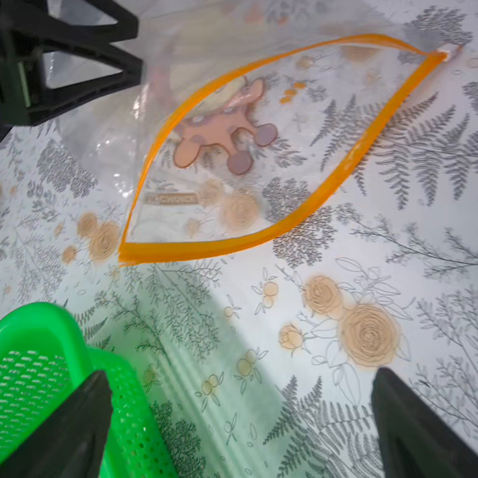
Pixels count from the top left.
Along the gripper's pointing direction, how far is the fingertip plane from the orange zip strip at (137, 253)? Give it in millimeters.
215 millimeters.
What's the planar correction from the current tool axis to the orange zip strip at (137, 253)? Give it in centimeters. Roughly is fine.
Go 10 centimeters left and 11 centimeters down.
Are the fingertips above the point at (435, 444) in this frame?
Yes.
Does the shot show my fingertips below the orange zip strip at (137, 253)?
Yes.
